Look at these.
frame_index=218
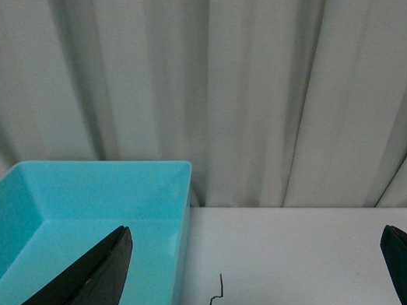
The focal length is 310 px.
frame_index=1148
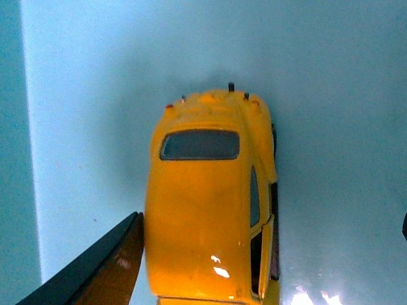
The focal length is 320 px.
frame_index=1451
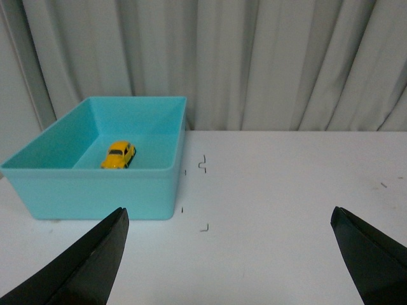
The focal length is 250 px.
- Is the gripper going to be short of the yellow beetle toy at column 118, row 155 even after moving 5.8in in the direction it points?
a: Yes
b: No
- a
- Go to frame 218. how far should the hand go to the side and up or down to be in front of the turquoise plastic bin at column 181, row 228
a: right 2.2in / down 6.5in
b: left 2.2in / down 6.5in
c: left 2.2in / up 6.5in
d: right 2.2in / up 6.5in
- b
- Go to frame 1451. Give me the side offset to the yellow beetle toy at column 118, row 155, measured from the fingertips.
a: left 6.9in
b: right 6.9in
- a
